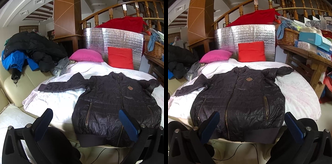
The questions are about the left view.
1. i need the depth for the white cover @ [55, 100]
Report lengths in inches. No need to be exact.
I'd say 19 inches.
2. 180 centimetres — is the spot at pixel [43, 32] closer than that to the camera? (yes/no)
no
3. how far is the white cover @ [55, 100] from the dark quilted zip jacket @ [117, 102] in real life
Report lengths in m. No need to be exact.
approx 0.38 metres
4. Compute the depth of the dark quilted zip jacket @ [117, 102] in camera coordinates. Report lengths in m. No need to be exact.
It's 0.38 metres away.
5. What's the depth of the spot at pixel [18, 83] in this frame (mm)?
About 477 millimetres.
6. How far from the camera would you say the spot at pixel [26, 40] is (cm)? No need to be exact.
The depth is 50 centimetres.
